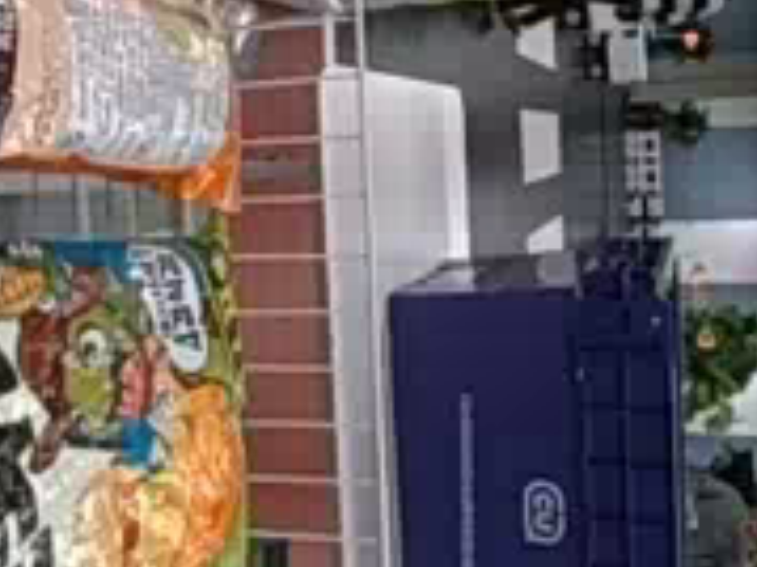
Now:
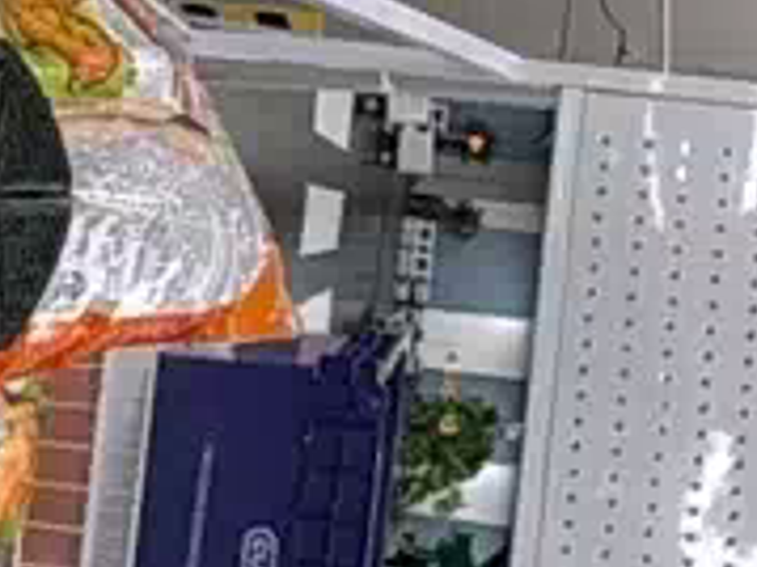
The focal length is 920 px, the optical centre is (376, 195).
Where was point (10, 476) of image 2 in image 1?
[192, 484]
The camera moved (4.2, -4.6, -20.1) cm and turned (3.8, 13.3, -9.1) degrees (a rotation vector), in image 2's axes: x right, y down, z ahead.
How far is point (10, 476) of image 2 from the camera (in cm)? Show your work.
Same point in image 1: (192, 484)
Lens distortion: small
With the camera's turn undone = (192, 484) rotated by (-3.8, -13.3, 9.1) degrees = (-108, 526)
Disparity in x = -108 - 10 = -118 px
Pixels from centre = -108 - 376 = -484 px
Depth = (focal length × move right - pixels from centre × move ahead) / disparity = (920 × 4.2 - (-484) × (-20.1)) / (-118) = (3864 - 9728.4) / (-118) = -5864.4 / (-118) = 49.7 cm
